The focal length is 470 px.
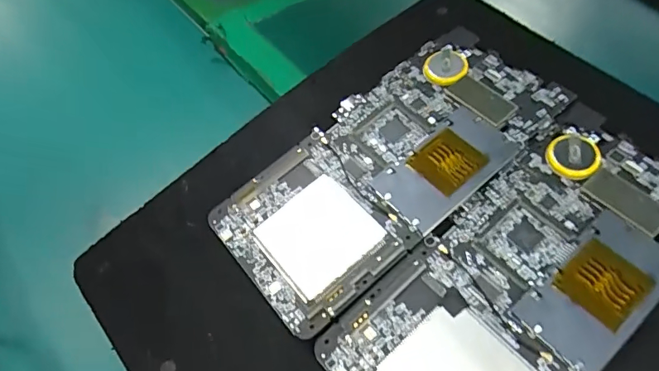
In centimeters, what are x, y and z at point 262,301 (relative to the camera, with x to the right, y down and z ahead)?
(-2.7, 4.6, 18.7)

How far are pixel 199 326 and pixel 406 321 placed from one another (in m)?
0.083

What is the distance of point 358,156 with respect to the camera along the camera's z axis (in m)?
0.208

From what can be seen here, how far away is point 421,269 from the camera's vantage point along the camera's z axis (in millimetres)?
181

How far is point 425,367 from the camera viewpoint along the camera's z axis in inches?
6.50

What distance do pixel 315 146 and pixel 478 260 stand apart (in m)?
0.086

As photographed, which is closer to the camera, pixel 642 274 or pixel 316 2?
pixel 642 274

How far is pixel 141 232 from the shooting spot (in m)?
0.215

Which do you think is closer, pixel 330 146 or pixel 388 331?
pixel 388 331

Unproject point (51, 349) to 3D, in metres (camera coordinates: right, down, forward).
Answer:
(-0.136, 0.080, 0.230)

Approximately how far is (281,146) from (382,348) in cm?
10.1

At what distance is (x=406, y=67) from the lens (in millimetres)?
226

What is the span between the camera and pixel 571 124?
20.1cm

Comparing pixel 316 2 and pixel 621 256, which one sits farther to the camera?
pixel 316 2

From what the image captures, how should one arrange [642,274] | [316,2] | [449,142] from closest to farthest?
[642,274] → [449,142] → [316,2]

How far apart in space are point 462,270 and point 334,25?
0.262 meters

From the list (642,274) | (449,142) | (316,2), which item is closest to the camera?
(642,274)

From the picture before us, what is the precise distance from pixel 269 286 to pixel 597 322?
11.8cm

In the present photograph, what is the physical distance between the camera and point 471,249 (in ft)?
0.603

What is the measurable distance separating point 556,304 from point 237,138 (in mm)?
155

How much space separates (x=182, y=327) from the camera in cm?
19.1

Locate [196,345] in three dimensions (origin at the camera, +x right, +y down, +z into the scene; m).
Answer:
(-0.053, 0.064, 0.187)

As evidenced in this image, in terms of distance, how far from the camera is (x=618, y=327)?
0.521 feet
